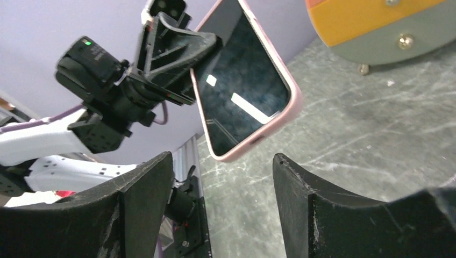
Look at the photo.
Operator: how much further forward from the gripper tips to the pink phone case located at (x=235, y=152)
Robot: approximately 18 mm
